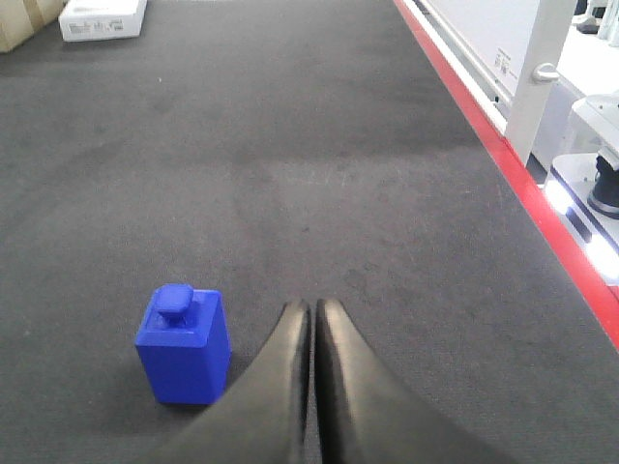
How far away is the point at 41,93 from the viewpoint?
2.402 ft

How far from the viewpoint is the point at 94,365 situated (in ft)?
1.17

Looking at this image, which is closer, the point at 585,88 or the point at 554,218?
the point at 554,218

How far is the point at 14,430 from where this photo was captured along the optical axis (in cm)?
31.9

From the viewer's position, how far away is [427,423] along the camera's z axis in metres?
0.07

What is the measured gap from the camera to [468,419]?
12.65 inches

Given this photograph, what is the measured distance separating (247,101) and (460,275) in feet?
1.38

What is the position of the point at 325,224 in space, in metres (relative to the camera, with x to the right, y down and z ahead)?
(0.016, 0.010, 0.482)

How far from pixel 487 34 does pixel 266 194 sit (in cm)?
43.7

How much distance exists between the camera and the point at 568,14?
1.706ft

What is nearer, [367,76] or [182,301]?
[182,301]

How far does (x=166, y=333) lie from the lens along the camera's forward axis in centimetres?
29.4

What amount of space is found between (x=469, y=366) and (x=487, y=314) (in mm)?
56

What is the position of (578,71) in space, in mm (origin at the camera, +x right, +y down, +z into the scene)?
(900, -483, 1611)

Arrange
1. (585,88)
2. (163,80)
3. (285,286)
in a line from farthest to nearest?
(585,88), (163,80), (285,286)

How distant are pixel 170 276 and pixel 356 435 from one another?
1.263 feet

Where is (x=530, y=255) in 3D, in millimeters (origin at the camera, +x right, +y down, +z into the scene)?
(204, 37, 444)

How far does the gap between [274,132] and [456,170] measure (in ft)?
0.78

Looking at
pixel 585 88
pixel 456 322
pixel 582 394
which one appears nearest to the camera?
pixel 582 394

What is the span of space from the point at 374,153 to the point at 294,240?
0.19 metres

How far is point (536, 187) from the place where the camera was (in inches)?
20.92

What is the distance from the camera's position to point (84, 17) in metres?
0.89
